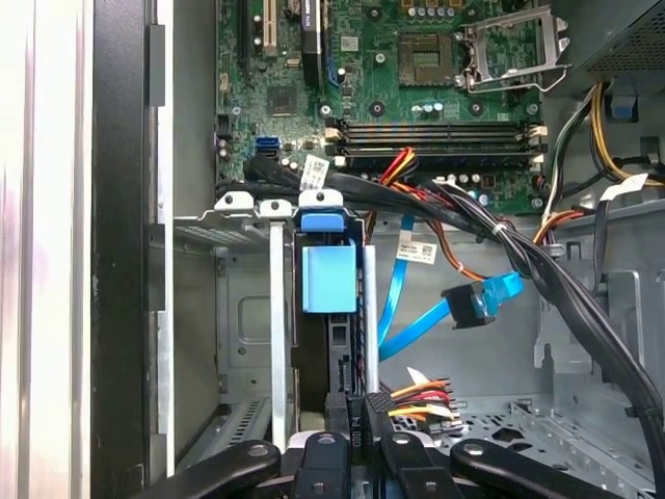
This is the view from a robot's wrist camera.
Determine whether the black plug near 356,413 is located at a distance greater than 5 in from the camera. yes
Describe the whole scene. The photo looks down into an open metal computer case with a green circuit board at the top and bundles of black, blue and multicoloured cables running through it. A bright blue piece sits on a black part near the middle. The black fingers of a gripper reach in from the bottom edge.
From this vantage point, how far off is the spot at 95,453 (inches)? 5.6
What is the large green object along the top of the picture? It is a computer motherboard.
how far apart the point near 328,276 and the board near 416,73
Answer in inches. 8.5
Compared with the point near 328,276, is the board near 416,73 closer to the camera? no
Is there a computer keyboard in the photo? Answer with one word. No
